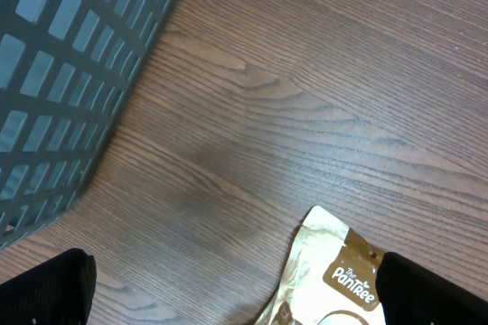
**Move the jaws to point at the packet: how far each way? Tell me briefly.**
0.097m to the right and 0.179m down.

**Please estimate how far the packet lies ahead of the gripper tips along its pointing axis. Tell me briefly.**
Roughly 0.135m ahead of the tips.

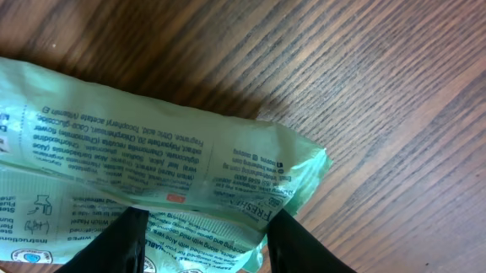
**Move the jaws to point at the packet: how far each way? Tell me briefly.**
0.039m to the left and 0.031m up.

